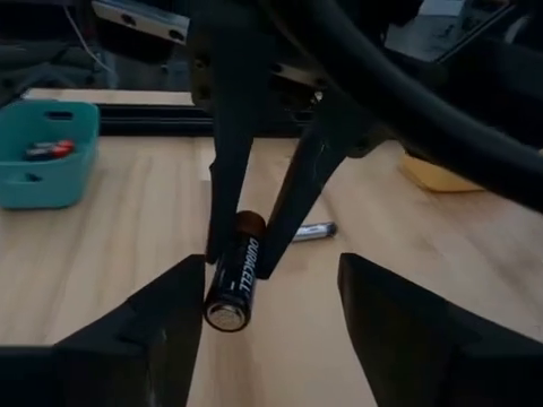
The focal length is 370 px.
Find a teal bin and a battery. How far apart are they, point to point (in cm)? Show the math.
Teal bin: pixel (41, 184), depth ≈ 35.2 cm
Battery: pixel (229, 299), depth ≈ 10.1 cm
Difference in the image plane ≈ 19.2 cm
Depth difference = 35.2 − 10.1 = 25.1 cm
Total distance = √(difference in the image plane² + depth difference²) = √(19.2² + 25.1²) = 31.6 cm
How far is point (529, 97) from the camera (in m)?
0.12
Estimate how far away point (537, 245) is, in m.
0.38
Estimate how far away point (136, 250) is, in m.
0.33
